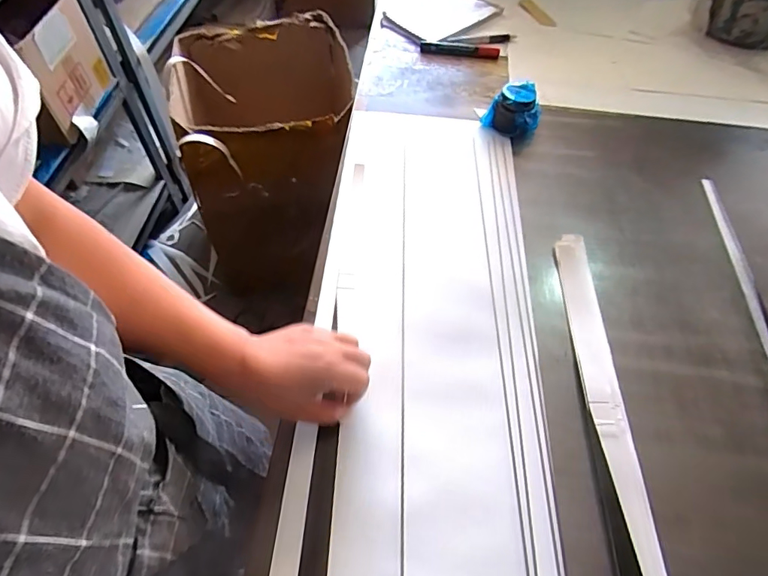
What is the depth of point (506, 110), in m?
0.645
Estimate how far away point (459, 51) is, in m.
0.811
